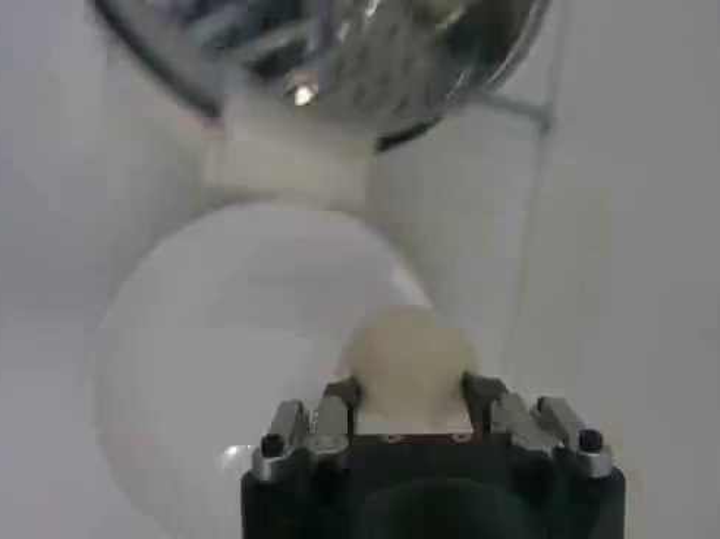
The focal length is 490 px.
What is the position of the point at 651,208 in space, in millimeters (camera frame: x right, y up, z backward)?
(309, 64, -492)

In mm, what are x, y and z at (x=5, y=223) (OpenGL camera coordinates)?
(-268, 35, -385)

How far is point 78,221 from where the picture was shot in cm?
40.2

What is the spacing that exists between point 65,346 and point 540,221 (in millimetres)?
456

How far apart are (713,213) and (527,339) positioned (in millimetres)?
253

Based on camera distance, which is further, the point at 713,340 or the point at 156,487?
the point at 713,340

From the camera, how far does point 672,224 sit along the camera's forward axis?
1.624ft

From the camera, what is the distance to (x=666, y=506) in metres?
0.491

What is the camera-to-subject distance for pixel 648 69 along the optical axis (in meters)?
0.488

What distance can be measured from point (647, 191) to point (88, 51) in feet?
1.753

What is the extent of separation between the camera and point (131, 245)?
1.356 ft

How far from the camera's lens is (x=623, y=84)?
1.613 feet

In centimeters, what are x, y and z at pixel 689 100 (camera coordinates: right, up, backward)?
(35.1, 18.0, -49.1)

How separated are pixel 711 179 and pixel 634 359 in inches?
8.63

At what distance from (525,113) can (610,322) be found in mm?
238

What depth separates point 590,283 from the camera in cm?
48.7

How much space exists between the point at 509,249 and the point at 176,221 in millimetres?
336

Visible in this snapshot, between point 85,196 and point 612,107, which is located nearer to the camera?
point 85,196

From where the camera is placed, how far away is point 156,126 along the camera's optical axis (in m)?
0.422

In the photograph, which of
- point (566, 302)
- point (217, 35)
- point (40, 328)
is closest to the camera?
point (217, 35)

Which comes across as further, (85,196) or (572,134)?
(572,134)

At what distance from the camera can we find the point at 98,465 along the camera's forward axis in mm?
402

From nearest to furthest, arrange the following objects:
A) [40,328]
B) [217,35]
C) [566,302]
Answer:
[217,35]
[40,328]
[566,302]
